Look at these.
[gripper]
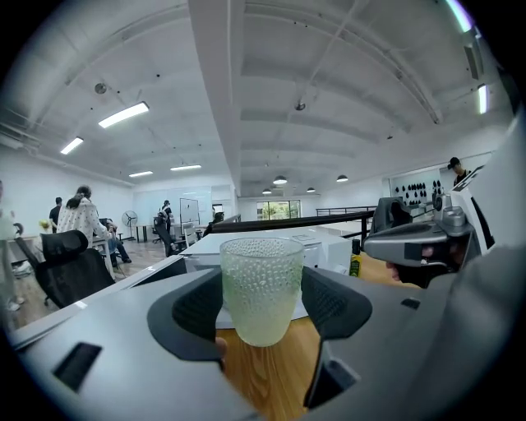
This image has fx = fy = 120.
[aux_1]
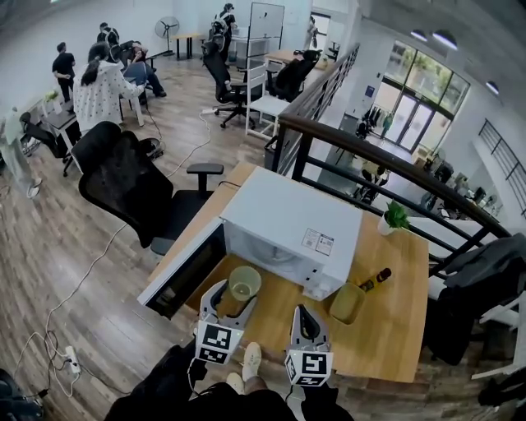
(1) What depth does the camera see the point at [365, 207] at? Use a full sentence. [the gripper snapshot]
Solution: The distance from the camera to the point at [365, 207] is 5.28 m.
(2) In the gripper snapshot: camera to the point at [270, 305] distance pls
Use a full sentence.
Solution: From the lens, the point at [270, 305] is about 0.08 m away.
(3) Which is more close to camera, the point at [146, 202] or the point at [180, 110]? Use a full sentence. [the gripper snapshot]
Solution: The nearer to the camera, of the point at [146, 202] and the point at [180, 110], is the point at [180, 110].
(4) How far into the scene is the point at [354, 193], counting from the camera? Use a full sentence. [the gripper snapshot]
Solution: In camera coordinates, the point at [354, 193] has a depth of 5.86 m.
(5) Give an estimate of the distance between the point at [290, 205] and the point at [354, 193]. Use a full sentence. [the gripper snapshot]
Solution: The point at [290, 205] and the point at [354, 193] are 3.59 m apart.
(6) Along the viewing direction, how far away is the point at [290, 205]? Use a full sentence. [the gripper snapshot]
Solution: Measured from the camera, the point at [290, 205] is 6.77 m away.
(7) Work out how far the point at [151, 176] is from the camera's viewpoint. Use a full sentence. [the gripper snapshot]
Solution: Looking through the camera, the point at [151, 176] is about 4.37 m away.
